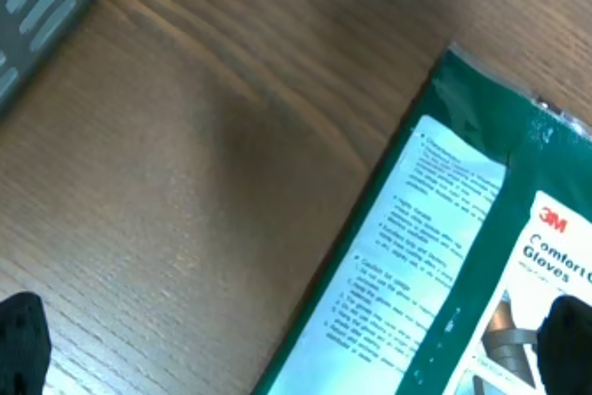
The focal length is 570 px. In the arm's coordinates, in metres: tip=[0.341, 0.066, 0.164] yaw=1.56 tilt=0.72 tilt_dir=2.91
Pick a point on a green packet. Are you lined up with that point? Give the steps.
Green packet: at (504, 214)
Where the gripper would land if lowered vertically: (213, 289)
Offset right in the picture ≈ 0.139 m
Offset up in the picture ≈ 0.036 m
Picture right, in the arm's axes = (cos(yaw), sin(yaw)) = (cos(1.56), sin(1.56)) = (0.011, 1.000)
Picture up, in the arm's axes = (-sin(yaw), cos(yaw)) = (-1.000, 0.011)
Move = offset right × picture right + offset up × picture up = 0.139 × (0.011, 1.000) + 0.036 × (-1.000, 0.011) = (-0.034, 0.139) m
New position = tip + move = (0.341, 0.066) + (-0.034, 0.139) = (0.307, 0.205) m
Distance to move = √((-0.034)² + 0.139²) = 0.143 m
Lined up (within 0.02 m)? 0.143 ≥ 0.02, so no
